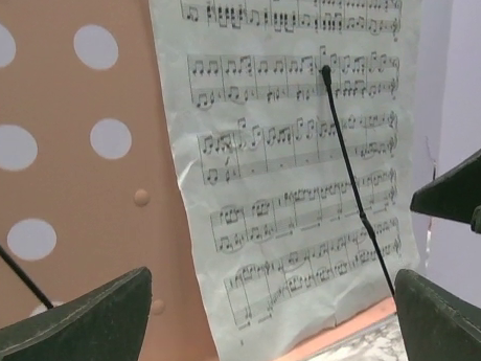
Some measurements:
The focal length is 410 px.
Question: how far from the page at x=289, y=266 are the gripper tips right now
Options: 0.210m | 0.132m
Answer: 0.132m

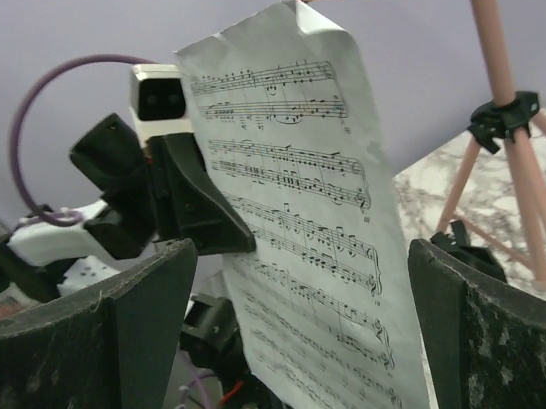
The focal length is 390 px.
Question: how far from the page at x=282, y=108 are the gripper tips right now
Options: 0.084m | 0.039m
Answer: 0.084m

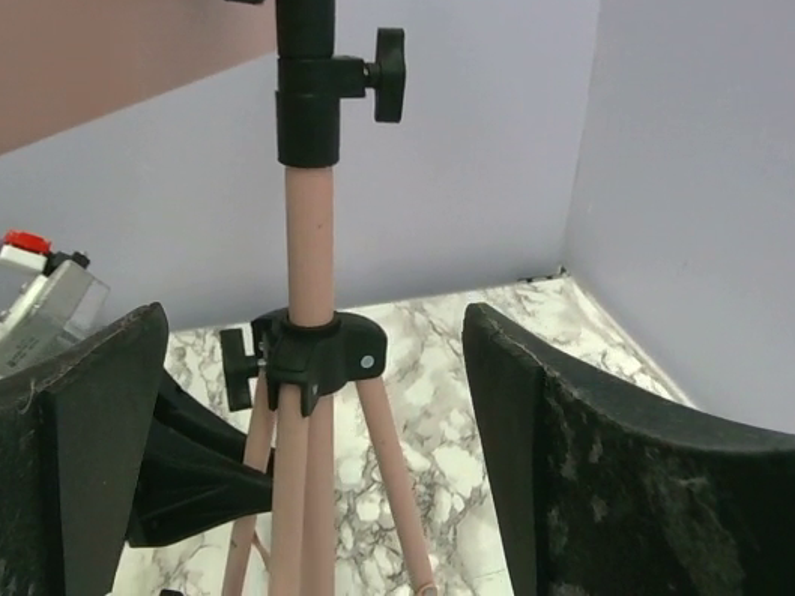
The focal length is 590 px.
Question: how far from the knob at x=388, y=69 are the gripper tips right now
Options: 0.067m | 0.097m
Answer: 0.097m

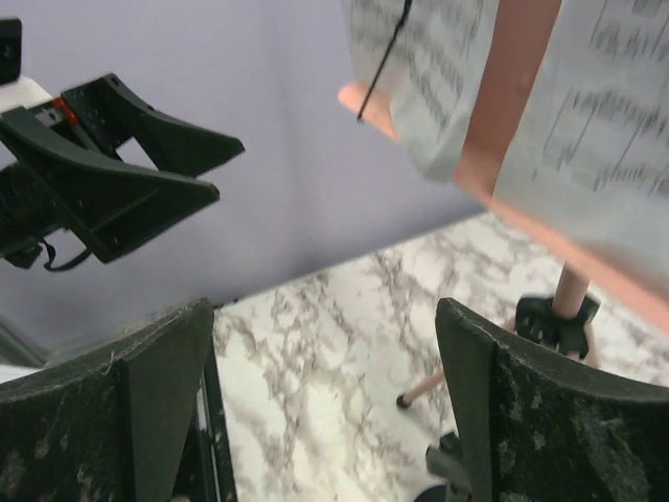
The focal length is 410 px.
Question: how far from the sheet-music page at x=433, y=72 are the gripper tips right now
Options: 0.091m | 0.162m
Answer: 0.162m

